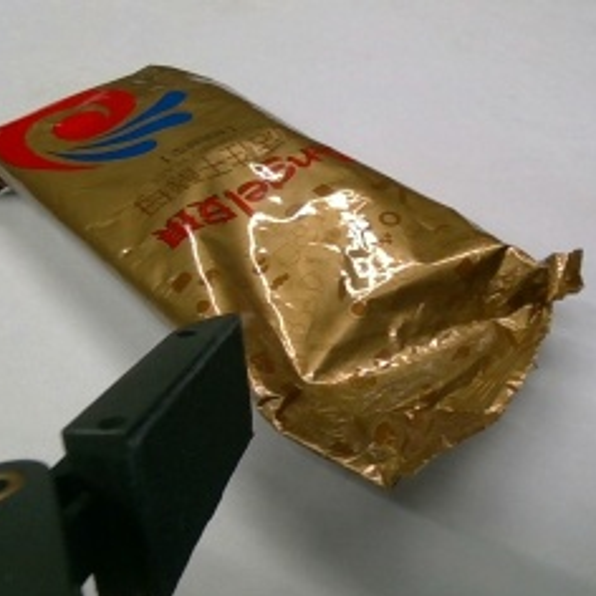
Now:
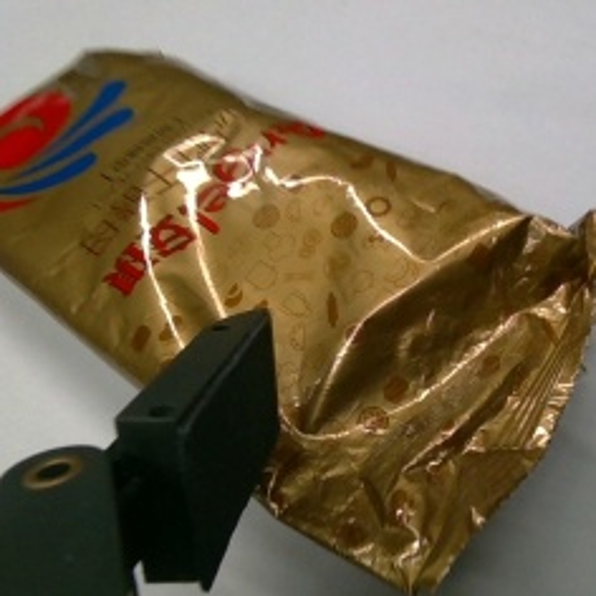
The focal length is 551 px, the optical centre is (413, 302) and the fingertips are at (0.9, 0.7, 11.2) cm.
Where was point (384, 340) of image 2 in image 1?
[381, 319]
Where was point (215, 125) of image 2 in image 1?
[262, 137]
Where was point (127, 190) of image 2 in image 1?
[183, 171]
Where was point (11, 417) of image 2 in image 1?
[34, 350]
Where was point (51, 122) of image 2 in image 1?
[117, 112]
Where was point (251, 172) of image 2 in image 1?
[288, 177]
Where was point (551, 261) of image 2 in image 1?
[520, 283]
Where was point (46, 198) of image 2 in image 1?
[108, 167]
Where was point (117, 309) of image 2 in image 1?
[163, 257]
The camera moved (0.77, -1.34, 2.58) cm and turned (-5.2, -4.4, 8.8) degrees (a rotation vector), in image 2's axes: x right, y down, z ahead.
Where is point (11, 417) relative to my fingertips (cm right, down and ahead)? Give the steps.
Same point in image 1: (34, 350)
Lens distortion: small
With the camera's turn undone = (34, 350) rotated by (5.2, 4.4, -8.8) degrees = (103, 350)
Shift in x = 103 - 11 = 92 px
Pixels from centre = 103 - 413 = -310 px
Depth = (focal length * move right - pixels from centre * move ahead) / shift = (551 * 0.77 - (-310) * 2.58) / 92 = (424.27 - (-799.8)) / 92 = 1224.07 / 92 = 13.3 cm
Right of the camera = (x - centre x) * depth / focal length = (11 - 413) * 13.3 / 551 = -9.7 cm
Down from the camera = (y - centre y) * depth / focal length = (417 - 302) * 13.3 / 551 = 2.8 cm
From the fingertips = (right, down, depth) - fingertips = (-9.7, 2.8, 13.3) - (0.9, 0.7, 11.2) = (-10.6, 2.1, 2.1) cm
Between the fingers? no
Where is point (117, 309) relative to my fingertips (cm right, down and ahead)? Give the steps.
Same point in image 1: (163, 257)
Lens distortion: small
With the camera's turn undone = (163, 257) rotated by (5.2, 4.4, -8.8) degrees = (203, 243)
Shift in x = 203 - 117 = 86 px
Pixels from centre = 203 - 413 = -210 px
Depth = (focal length * move right - pixels from centre * move ahead) / shift = (551 * 0.77 - (-210) * 2.58) / 86 = (424.27 - (-541.8)) / 86 = 966.07 / 86 = 11.2 cm
Right of the camera = (x - centre x) * depth / focal length = (117 - 413) * 11.2 / 551 = -6.0 cm
Down from the camera = (y - centre y) * depth / focal length = (309 - 302) * 11.2 / 551 = 0.1 cm
From the fingertips = (right, down, depth) - fingertips = (-6.0, 0.1, 11.2) - (0.9, 0.7, 11.2) = (-6.9, -0.6, 0.0) cm
Between the fingers? no
